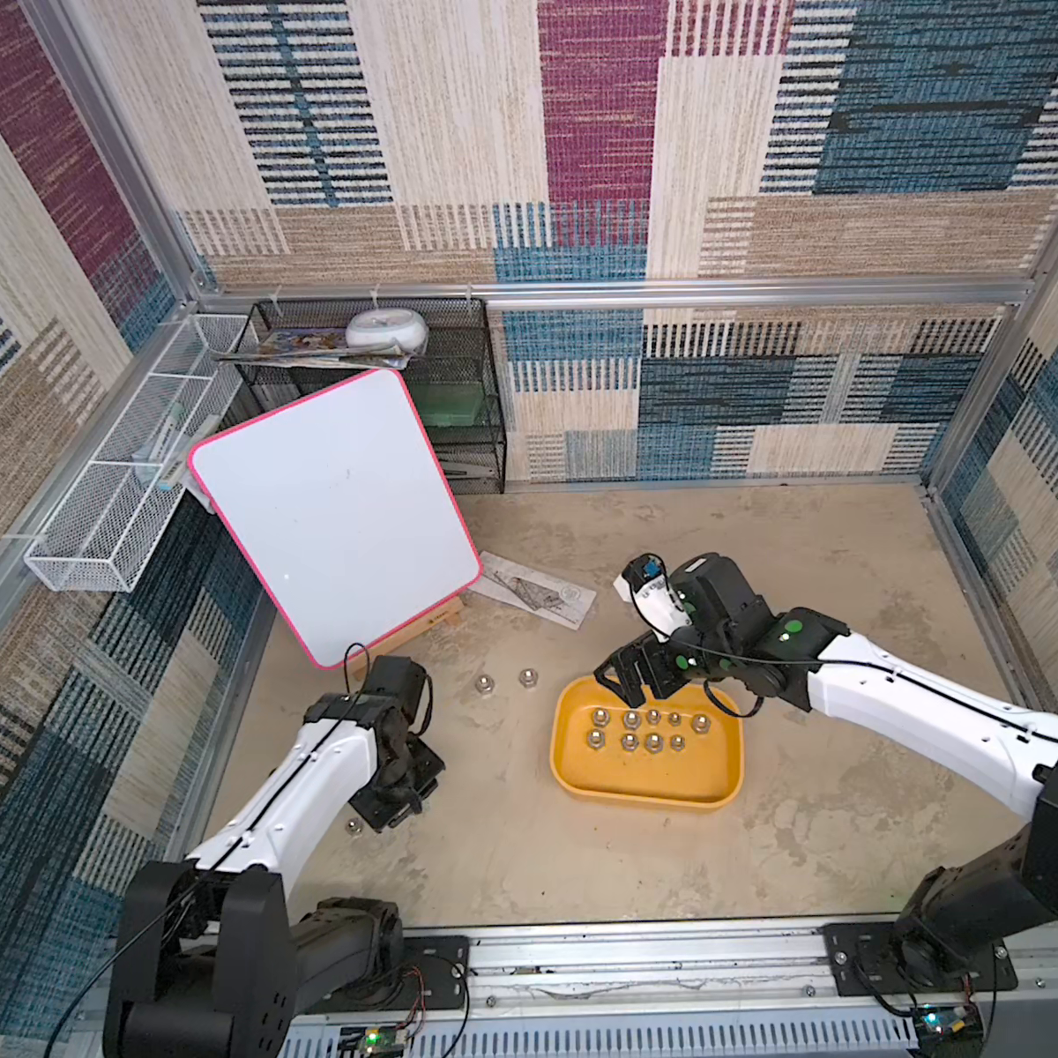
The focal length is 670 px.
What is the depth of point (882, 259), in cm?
94.5
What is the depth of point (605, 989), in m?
0.740
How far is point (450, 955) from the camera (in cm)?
75.3
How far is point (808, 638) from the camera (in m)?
0.593
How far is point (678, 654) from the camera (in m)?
0.703
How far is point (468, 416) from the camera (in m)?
0.962
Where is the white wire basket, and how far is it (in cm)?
(98, 537), 71.2 cm
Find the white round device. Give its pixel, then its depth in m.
(398, 330), 0.902 m
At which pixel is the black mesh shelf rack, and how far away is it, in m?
(303, 350), 0.927 m
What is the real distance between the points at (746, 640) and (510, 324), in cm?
63.7
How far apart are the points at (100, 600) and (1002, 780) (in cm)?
91.4
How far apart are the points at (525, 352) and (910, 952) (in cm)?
91.4
